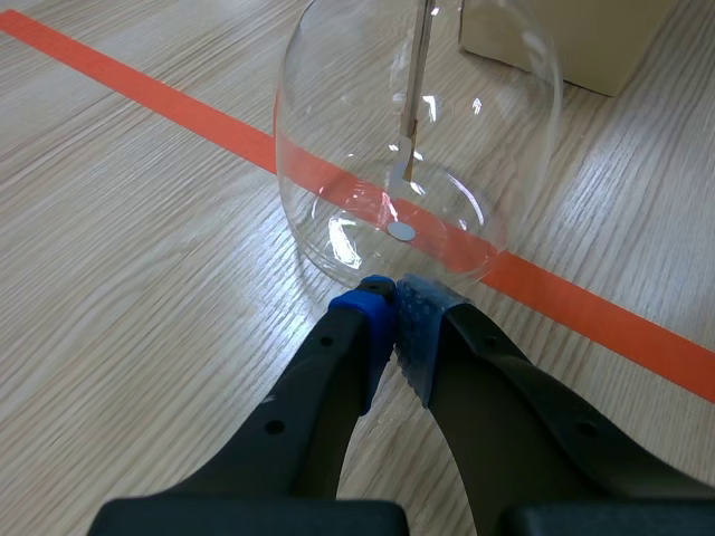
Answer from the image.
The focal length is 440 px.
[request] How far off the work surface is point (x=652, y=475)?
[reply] 74 millimetres.
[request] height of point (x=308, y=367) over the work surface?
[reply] 53 millimetres.
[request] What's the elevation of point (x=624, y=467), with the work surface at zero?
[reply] 73 millimetres.
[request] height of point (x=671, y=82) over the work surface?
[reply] 0 millimetres.
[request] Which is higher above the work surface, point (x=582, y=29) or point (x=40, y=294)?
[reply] Point (x=582, y=29).
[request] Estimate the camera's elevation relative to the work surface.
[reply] 150 millimetres.
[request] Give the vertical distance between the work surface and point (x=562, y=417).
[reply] 65 millimetres.
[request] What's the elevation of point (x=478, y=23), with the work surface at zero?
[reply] 16 millimetres.
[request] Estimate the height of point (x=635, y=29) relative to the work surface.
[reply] 36 millimetres.
